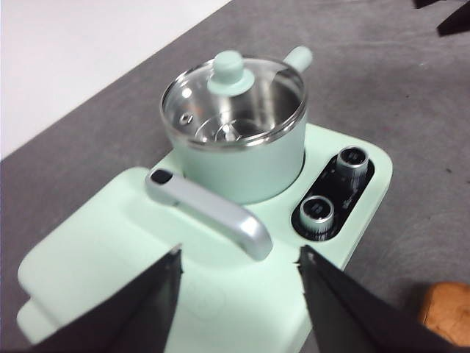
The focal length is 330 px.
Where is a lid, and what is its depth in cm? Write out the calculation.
Position in the image: (237, 95)
Opposite edges: (161, 103), (306, 94)
Size in pixels = √((306 - 161)² + (103 - 94)²) = 145 px
Physical size ≈ 15.6 cm
Distance = focal length × physical size / size in pixels = 330 × 15.6 / 145 = 35.5 cm
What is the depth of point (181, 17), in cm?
79.1
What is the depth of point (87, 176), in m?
0.521
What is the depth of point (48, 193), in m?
0.509
